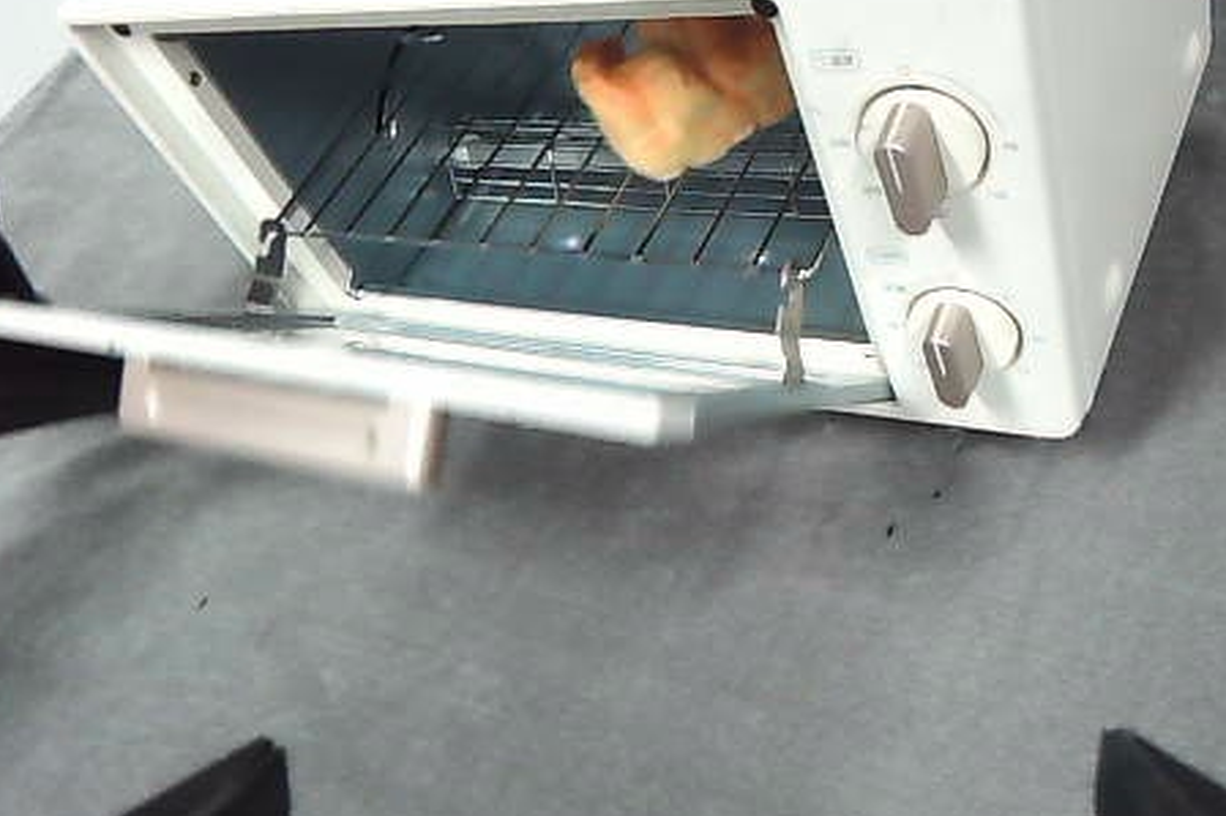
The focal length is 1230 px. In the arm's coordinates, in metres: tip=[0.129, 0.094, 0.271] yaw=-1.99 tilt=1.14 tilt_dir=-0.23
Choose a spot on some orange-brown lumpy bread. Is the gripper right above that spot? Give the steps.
Orange-brown lumpy bread: pixel (673, 102)
Where the gripper would land: below the image
Gap right in the image ≈ -0.046 m
Gap up in the image ≈ 0.298 m
Image right, in the arm's axes = (cos(yaw), sin(yaw)) = (cos(-1.99), sin(-1.99)) = (-0.407, -0.913)
Image up, in the arm's axes = (-sin(yaw), cos(yaw)) = (0.913, -0.407)
Move = gap right * image right + gap up * image up = -0.046 * (-0.407, -0.913) + 0.298 * (0.913, -0.407) = (0.291, -0.079) m
Goal = tip + move = (0.129, 0.094) + (0.291, -0.079) = (0.420, 0.015) m
Length of the move = sqrt(0.291^2 + (-0.079)^2) = 0.302 m
Lined up (within 0.02 m)? 0.302 >= 0.02, so no
